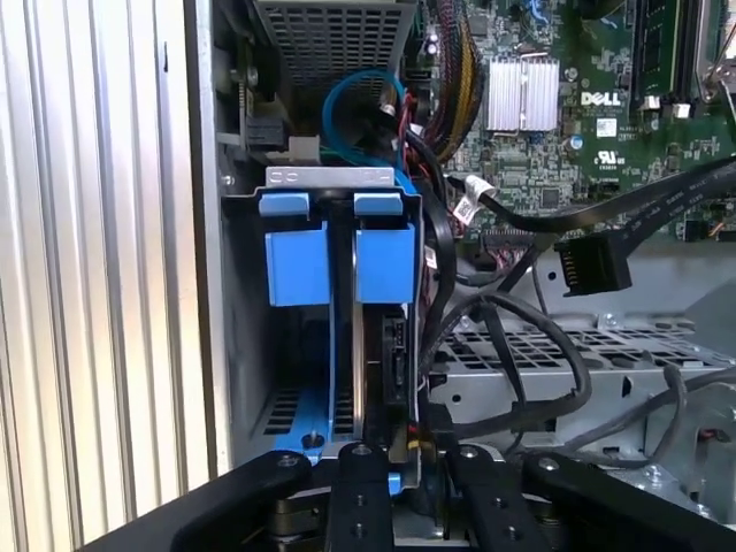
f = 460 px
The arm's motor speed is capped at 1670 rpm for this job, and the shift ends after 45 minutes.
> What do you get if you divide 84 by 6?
Dividing 84 by 6 gives 14.
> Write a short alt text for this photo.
Black gripper fingers working inside an open desktop computer.
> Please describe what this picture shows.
A black gripper reaches into an open computer case with blue plastic drive holders, tangled cables and a green circuit board, beside a ridged, light-coloured surface.
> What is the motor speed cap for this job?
1670 rpm
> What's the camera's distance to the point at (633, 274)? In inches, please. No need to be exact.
13
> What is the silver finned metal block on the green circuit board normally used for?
Drawing heat away from a chip
